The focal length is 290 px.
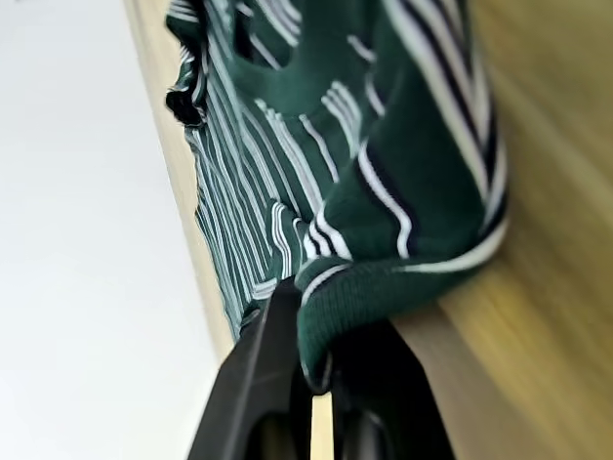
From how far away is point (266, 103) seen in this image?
0.14 metres

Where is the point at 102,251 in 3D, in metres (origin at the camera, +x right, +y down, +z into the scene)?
(-0.419, 0.045, 0.615)

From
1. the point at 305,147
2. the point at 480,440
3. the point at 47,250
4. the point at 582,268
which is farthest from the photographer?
the point at 47,250

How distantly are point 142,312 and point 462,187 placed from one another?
684 millimetres

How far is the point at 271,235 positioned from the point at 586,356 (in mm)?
137

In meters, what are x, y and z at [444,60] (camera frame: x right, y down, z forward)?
(0.027, -0.033, 0.059)

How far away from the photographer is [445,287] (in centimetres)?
6.9

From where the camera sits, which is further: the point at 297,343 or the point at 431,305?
the point at 431,305

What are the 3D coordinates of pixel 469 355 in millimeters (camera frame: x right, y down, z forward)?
(44, 34, 76)

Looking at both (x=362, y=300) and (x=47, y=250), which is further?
(x=47, y=250)

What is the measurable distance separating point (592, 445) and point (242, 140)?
0.19m

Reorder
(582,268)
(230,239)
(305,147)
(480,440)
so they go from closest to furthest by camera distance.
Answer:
1. (582,268)
2. (480,440)
3. (305,147)
4. (230,239)

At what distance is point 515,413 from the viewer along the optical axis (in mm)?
67

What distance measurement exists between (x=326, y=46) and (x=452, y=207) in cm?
5.9

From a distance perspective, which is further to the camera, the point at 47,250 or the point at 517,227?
the point at 47,250

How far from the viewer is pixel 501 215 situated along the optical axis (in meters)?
0.06

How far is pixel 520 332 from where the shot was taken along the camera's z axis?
0.06m

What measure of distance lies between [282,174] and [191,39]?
0.438 feet

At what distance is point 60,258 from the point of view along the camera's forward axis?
1.943 ft

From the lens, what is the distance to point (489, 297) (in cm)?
6.7

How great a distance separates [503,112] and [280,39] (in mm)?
91

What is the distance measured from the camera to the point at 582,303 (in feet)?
0.19

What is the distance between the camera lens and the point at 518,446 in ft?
0.22
